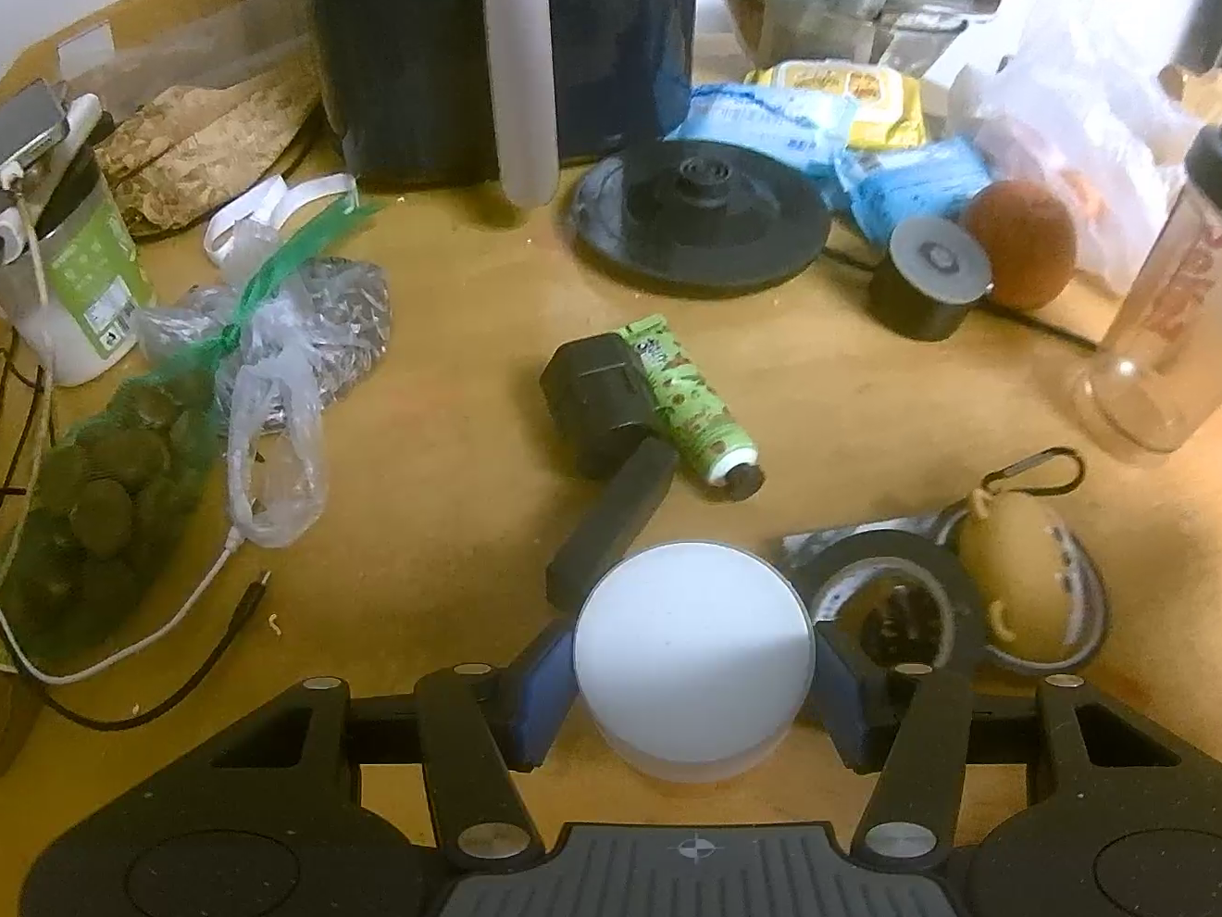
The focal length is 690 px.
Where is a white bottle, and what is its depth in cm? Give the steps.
Position in the image: (691, 649)
Endpoints: (593, 719), (798, 597)
Span in the image = sqrt((798 - 593)**2 + (719 - 597)**2) = 239 px
Actual span ~ 4.4 cm
Distance = focal length * actual span / span in the image = 690 * 4.4 / 239 = 12.7 cm
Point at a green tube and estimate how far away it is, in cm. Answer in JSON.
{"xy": [691, 398], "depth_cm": 26.5}
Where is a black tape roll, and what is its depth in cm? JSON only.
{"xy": [886, 602], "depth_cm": 22.5}
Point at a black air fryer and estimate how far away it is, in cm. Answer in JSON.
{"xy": [497, 18], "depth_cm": 24.6}
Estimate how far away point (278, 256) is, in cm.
27.5
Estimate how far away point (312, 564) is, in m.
0.23
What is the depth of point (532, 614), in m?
0.23
